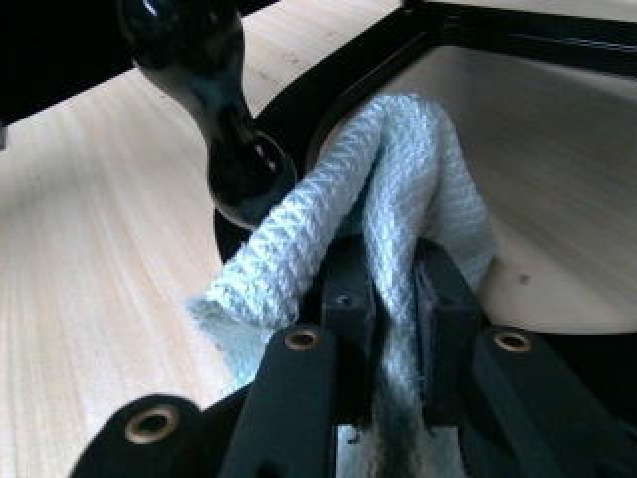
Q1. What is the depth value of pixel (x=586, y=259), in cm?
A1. ~14.3 cm

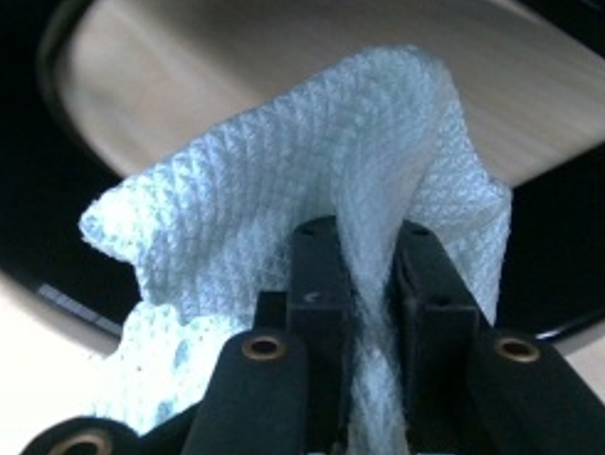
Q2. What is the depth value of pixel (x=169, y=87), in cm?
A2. ~18.3 cm

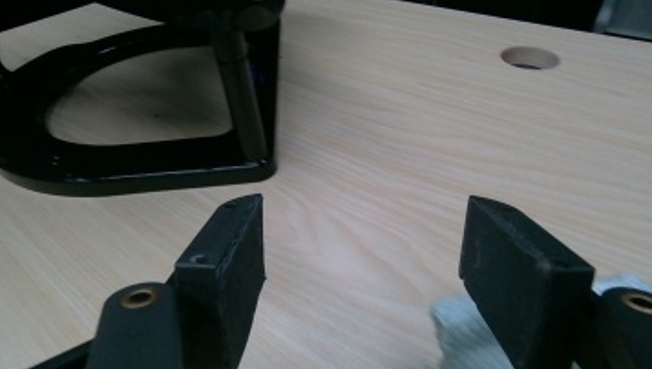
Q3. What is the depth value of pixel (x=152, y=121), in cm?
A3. ~31.5 cm

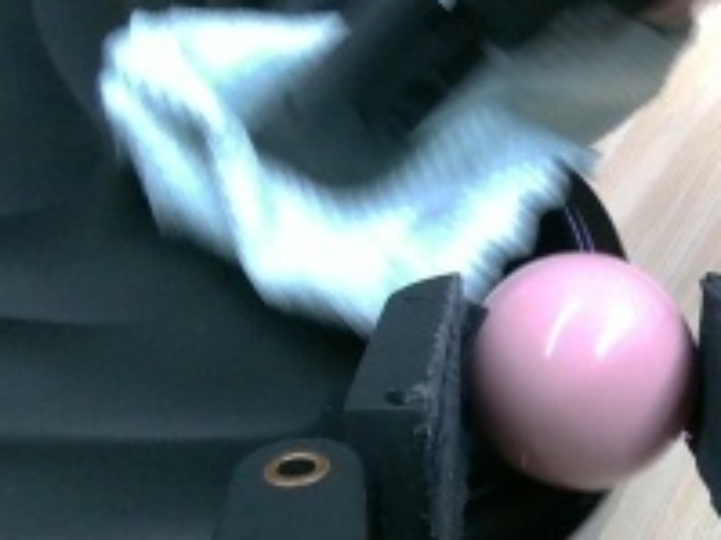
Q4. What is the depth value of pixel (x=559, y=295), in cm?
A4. ~9.0 cm

